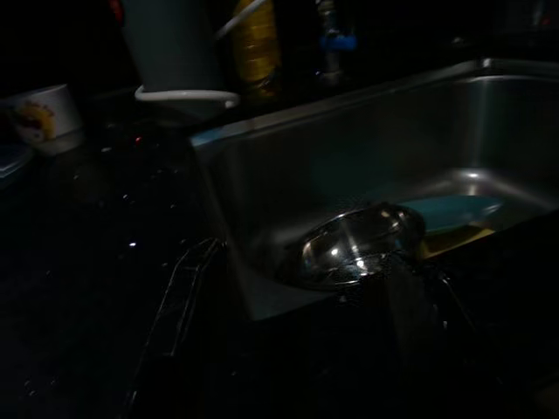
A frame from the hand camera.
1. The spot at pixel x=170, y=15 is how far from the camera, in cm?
I'd estimate 42.0 cm.
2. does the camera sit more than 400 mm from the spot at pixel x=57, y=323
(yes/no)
no
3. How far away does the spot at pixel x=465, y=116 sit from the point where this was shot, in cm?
About 56.9 cm from the camera.
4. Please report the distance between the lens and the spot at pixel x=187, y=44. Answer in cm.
Around 44.3 cm.
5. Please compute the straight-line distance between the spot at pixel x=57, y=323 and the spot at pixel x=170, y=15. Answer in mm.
roughly 373 mm
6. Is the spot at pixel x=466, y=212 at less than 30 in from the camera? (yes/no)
yes
